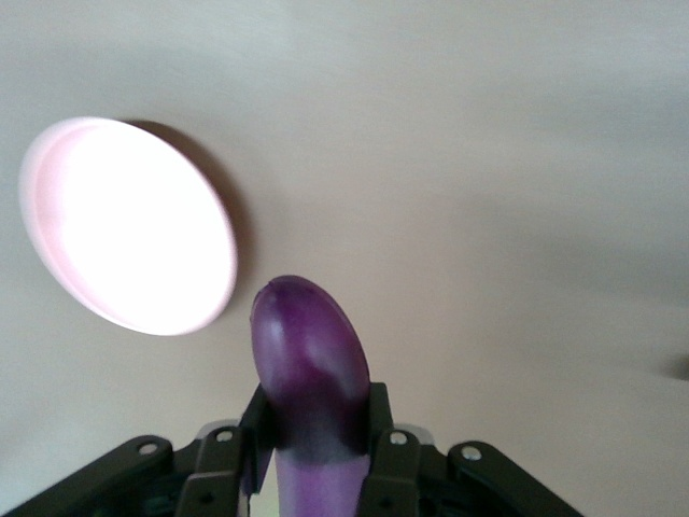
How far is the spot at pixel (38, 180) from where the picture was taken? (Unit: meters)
0.357 meters

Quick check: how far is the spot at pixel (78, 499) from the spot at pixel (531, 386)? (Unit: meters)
0.356 meters

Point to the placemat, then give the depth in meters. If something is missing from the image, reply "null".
null

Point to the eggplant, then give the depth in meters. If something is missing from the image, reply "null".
(310, 376), 0.123 meters

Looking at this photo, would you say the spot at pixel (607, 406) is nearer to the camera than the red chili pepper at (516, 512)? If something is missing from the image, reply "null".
null

